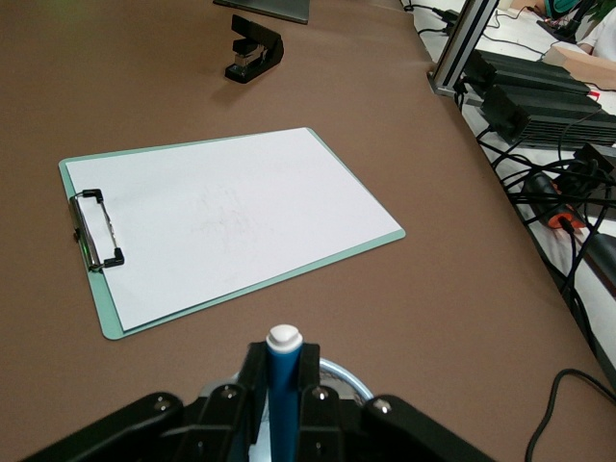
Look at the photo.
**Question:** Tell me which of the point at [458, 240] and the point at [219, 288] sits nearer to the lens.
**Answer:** the point at [219, 288]

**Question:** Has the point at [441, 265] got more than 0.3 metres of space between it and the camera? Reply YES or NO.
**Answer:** YES

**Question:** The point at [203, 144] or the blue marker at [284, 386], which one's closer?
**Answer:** the blue marker at [284, 386]

